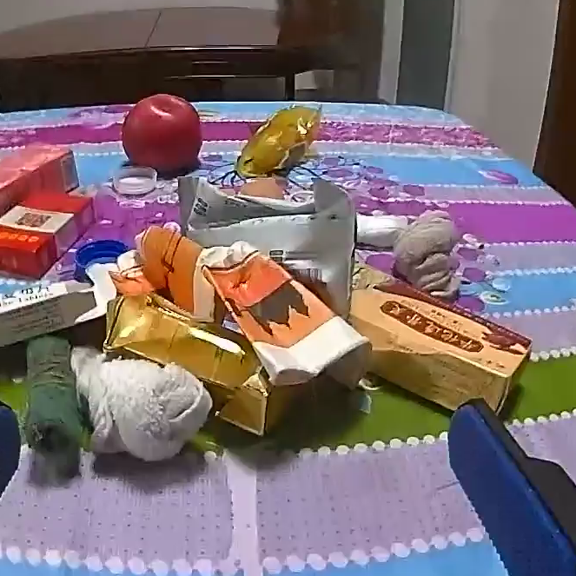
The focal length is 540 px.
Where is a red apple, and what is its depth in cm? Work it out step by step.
Pixel: (163, 138)
Endpoints: (162, 94), (162, 174)
Size in pixels = 174 − 94 = 80 px
Physical size ≈ 7.7 cm
Depth = focal length × physical size / size in pixels = 540 × 7.7 / 80 = 52.0 cm
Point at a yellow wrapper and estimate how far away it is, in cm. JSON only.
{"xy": [148, 327], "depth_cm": 25.4}
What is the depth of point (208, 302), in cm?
27.0
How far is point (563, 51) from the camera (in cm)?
165.9
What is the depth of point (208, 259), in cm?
27.5
